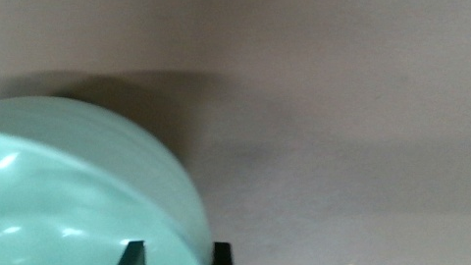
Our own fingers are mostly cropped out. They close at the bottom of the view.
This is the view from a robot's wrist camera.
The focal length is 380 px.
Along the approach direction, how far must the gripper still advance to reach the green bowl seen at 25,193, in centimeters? Close to 2.8 centimeters.
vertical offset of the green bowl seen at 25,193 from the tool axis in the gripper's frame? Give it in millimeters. The gripper should go 23 millimeters up.
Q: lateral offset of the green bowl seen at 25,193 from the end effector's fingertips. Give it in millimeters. Estimate: 79 millimeters to the left.
